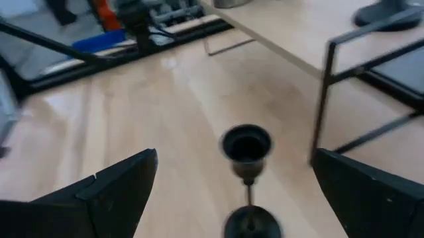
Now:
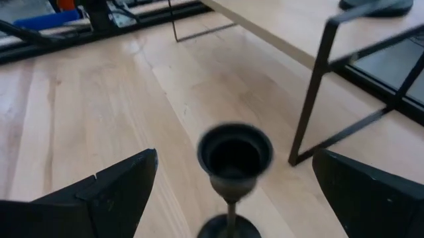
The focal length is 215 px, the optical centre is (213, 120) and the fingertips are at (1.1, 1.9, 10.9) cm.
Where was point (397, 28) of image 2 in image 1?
[405, 41]
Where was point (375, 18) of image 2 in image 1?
[385, 32]
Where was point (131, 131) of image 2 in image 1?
[171, 136]
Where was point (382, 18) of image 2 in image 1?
[392, 31]
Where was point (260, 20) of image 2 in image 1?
[275, 37]
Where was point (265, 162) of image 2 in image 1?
[267, 151]
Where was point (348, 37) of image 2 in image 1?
[355, 51]
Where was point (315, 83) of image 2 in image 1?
[324, 92]
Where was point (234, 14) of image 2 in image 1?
[251, 31]
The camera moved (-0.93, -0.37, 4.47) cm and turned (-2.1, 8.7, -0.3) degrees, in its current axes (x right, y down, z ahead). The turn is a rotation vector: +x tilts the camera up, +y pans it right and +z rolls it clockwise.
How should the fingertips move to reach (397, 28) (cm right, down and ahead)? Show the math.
Match in image 1: (405, 41)
Lens distortion: small
Without the rotation = (405, 41) rotated by (2.1, -8.7, 0.3) degrees = (355, 42)
Disparity in x = 355 - 397 = -42 px
Pixels from centre = 355 - 213 = 142 px
Depth = (focal length * move right - pixels from centre * move ahead) / disparity = (215 * (-0.93) - 142 * 4.47) / (-42) = (-199.95 - 634.74) / (-42) = -834.69 / (-42) = 19.9 cm
Right of the camera ~ 17.3 cm
Down from the camera ~ -8.6 cm
From the fingertips = (right, down, depth) - fingertips = (17.3, -8.6, 19.9) - (1.1, 1.9, 10.9) = (16.2, -10.5, 9.0) cm
Would closing now pinch that exact spot? no
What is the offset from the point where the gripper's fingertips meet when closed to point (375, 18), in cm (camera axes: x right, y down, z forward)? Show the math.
Match in image 1: (385, 32)
Lens distortion: small
Without the rotation = (385, 32) rotated by (2.1, -8.7, 0.3) degrees = (339, 33)
Disparity in x = 339 - 375 = -36 px
Pixels from centre = 339 - 213 = 126 px
Depth = (focal length * move right - pixels from centre * move ahead) / disparity = (215 * (-0.93) - 126 * 4.47) / (-36) = (-199.95 - 563.22) / (-36) = -763.17 / (-36) = 21.2 cm
Right of the camera ~ 16.2 cm
Down from the camera ~ -10.2 cm
From the fingertips = (right, down, depth) - fingertips = (16.2, -10.2, 21.2) - (1.1, 1.9, 10.9) = (15.1, -12.1, 10.3) cm
Would closing now pinch that exact spot? no
